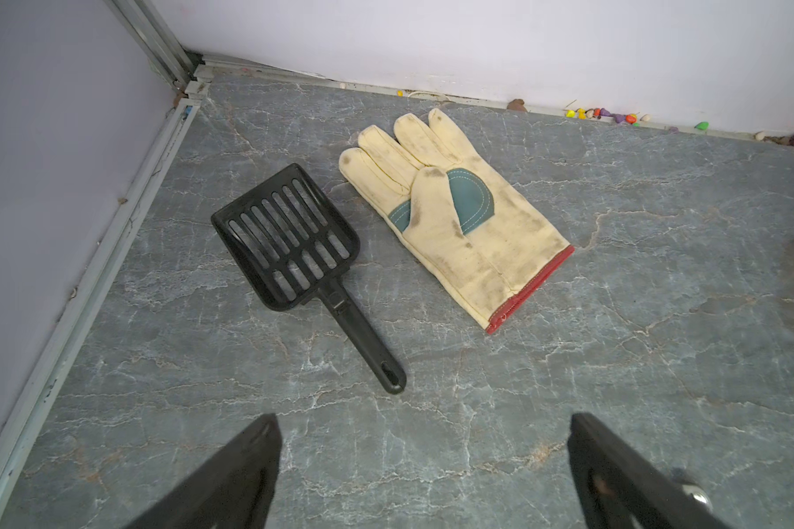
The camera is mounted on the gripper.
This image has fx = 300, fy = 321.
From the camera's view, to sweep the worn work glove away from the gripper, do you sweep to the left?
=> No.
When packing items in order from the camera's right side to its left side, would the gripper be packed before the worn work glove?
=> No.
